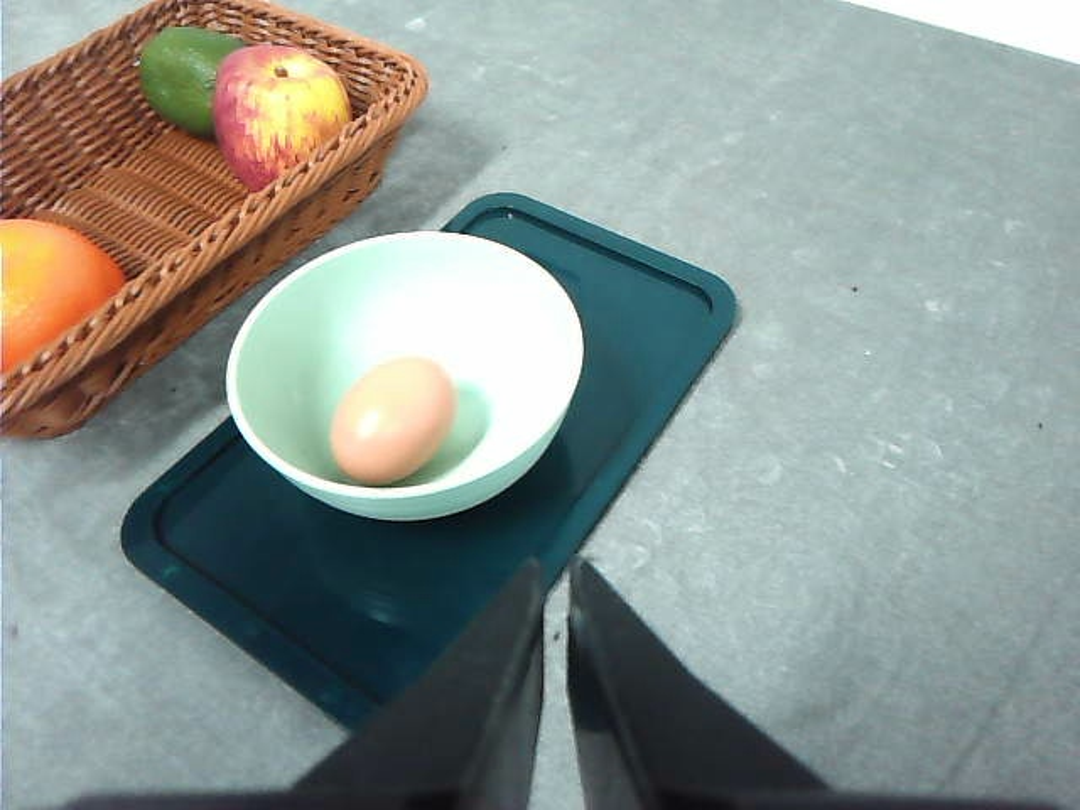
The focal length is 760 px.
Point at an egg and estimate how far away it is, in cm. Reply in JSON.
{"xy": [392, 421], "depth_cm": 29.8}
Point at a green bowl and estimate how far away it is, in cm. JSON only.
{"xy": [510, 375], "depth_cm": 33.3}
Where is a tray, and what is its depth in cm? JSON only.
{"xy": [642, 323], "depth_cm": 38.0}
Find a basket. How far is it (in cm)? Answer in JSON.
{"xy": [161, 203], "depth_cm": 42.8}
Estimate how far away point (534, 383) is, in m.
0.320
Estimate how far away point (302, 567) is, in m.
0.302
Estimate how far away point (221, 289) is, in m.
0.371
